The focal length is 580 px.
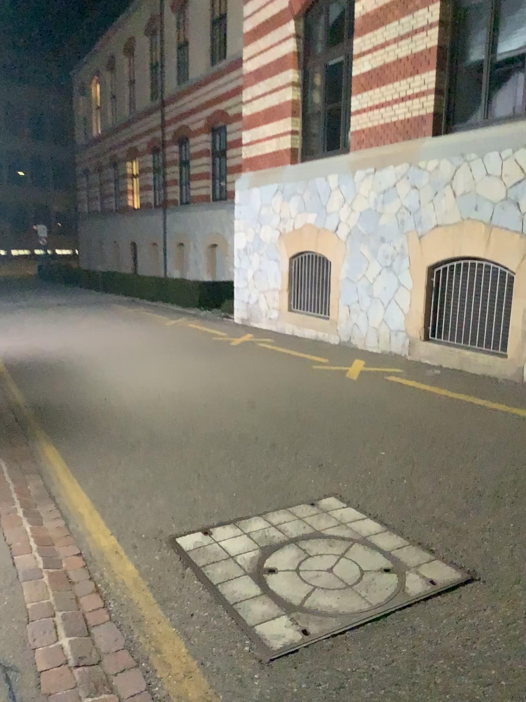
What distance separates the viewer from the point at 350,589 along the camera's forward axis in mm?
2564

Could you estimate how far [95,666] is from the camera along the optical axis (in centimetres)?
211

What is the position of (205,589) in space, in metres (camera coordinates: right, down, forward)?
(-0.25, 1.10, 2.59)

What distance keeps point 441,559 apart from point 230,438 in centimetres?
219

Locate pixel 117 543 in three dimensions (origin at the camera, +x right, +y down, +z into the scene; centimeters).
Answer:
(-75, 104, 304)

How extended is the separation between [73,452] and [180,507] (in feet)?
4.37

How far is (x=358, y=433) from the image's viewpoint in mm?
4758

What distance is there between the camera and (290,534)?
3.06 m

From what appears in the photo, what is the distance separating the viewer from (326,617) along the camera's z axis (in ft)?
7.82

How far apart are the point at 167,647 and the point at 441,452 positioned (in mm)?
2674

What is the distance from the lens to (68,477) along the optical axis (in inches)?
155

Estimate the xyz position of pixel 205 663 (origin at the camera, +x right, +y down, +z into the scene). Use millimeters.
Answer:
(-208, 1181, 2146)

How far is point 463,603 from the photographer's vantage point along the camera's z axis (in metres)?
2.49

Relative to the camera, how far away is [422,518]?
3.26 meters

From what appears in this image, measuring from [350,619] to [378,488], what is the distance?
139cm

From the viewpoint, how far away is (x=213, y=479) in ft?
12.7

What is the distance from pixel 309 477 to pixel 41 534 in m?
1.70
